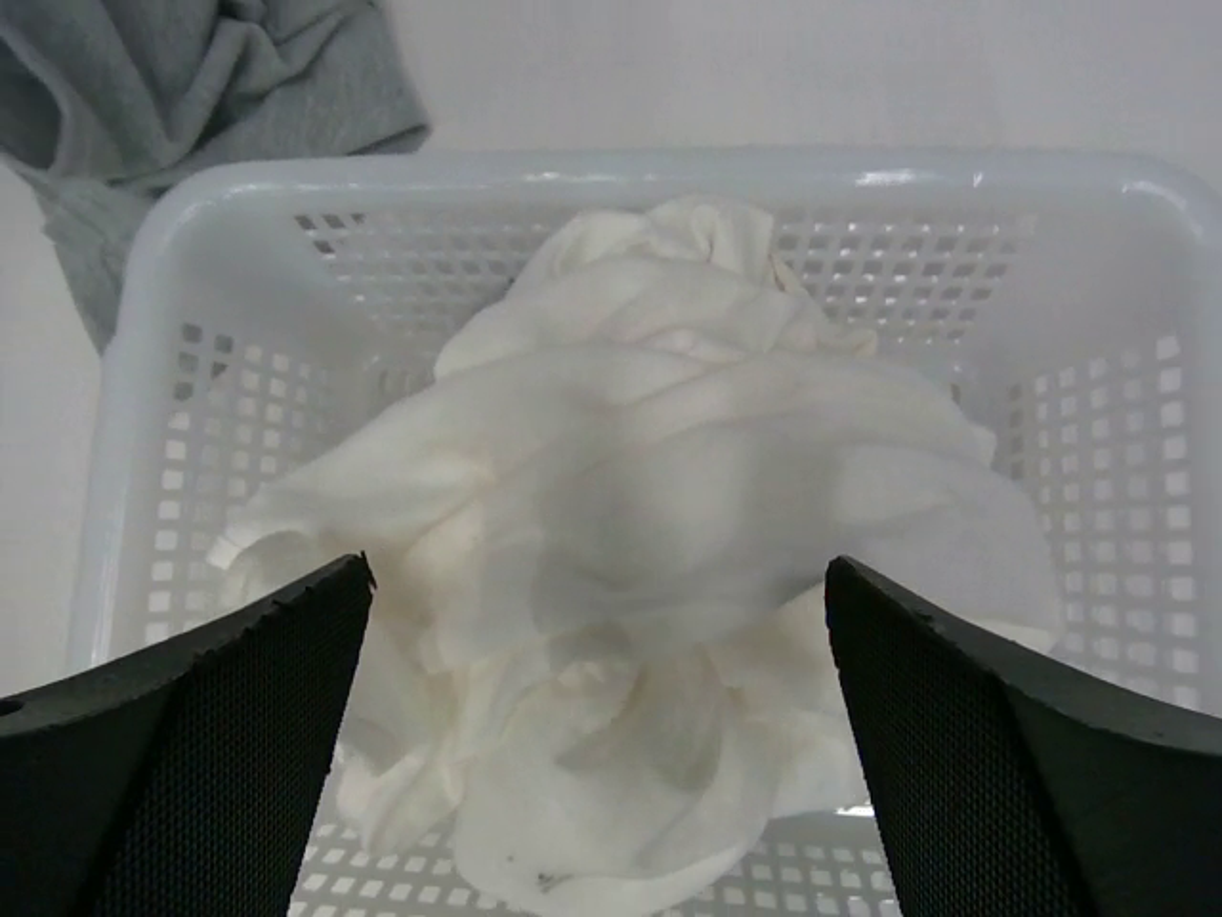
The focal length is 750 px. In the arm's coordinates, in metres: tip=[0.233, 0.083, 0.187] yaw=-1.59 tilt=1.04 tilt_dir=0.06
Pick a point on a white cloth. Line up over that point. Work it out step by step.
White cloth: at (600, 524)
Spot straight below the gripper: (613, 571)
Gap right in the image: about -0.004 m
Gap up in the image: about 0.011 m
Image right, in the arm's axes = (cos(yaw), sin(yaw)) = (cos(-1.59), sin(-1.59)) = (-0.019, -1.000)
Image up, in the arm's axes = (-sin(yaw), cos(yaw)) = (1.000, -0.019)
Move = gap right * image right + gap up * image up = -0.004 * (-0.019, -1.000) + 0.011 * (1.000, -0.019) = (0.011, 0.004) m
Target = tip + move = (0.233, 0.083) + (0.011, 0.004) = (0.244, 0.087) m
Length of the move = sqrt(0.011^2 + 0.004^2) = 0.012 m
Lined up to begin with (within 0.02 m)? 0.012 < 0.02, so yes
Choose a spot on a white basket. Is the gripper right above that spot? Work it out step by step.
White basket: at (294, 295)
Spot straight below the gripper: (613, 571)
Gap right in the image: about -0.124 m
Gap up in the image: about 0.099 m
Image right, in the arm's axes = (cos(yaw), sin(yaw)) = (cos(-1.59), sin(-1.59)) = (-0.019, -1.000)
Image up, in the arm's axes = (-sin(yaw), cos(yaw)) = (1.000, -0.019)
Move = gap right * image right + gap up * image up = -0.124 * (-0.019, -1.000) + 0.099 * (1.000, -0.019) = (0.101, 0.122) m
Target = tip + move = (0.233, 0.083) + (0.101, 0.122) = (0.334, 0.205) m
Length of the move = sqrt(0.101^2 + 0.122^2) = 0.158 m
Lined up (within 0.02 m)? 0.158 >= 0.02, so no
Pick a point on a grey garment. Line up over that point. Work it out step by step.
Grey garment: at (128, 96)
Spot straight below the gripper: (613, 571)
Gap right in the image: about -0.202 m
Gap up in the image: about 0.185 m
Image right, in the arm's axes = (cos(yaw), sin(yaw)) = (cos(-1.59), sin(-1.59)) = (-0.019, -1.000)
Image up, in the arm's axes = (-sin(yaw), cos(yaw)) = (1.000, -0.019)
Move = gap right * image right + gap up * image up = -0.202 * (-0.019, -1.000) + 0.185 * (1.000, -0.019) = (0.189, 0.198) m
Target = tip + move = (0.233, 0.083) + (0.189, 0.198) = (0.422, 0.281) m
Length of the move = sqrt(0.189^2 + 0.198^2) = 0.274 m
Lined up to begin with (within 0.02 m)? 0.274 >= 0.02, so no
